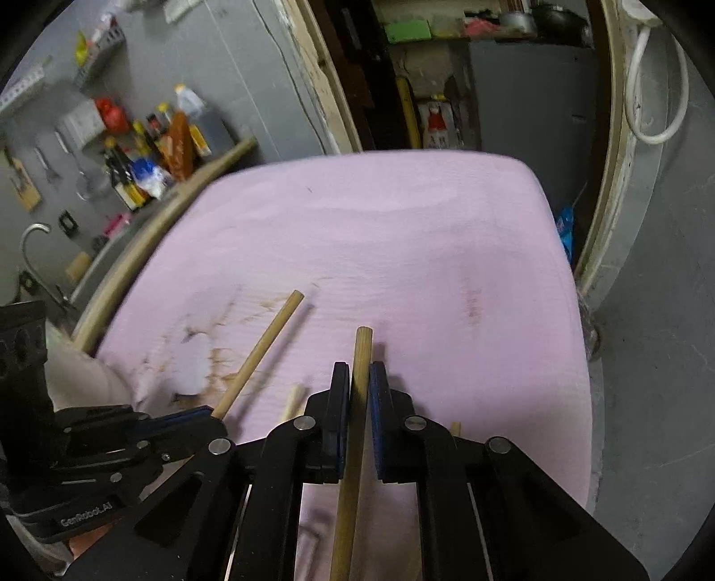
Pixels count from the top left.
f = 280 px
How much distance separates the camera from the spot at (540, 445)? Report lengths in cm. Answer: Approximately 8.6 cm.
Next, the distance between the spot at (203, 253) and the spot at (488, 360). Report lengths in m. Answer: Approximately 0.283 m.
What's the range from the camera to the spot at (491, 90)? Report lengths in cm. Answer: Approximately 61.0 cm.
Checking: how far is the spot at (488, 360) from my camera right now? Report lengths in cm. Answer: Approximately 11.9 cm.
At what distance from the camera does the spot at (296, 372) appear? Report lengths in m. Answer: Approximately 0.152 m.
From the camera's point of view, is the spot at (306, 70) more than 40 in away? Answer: Nope.
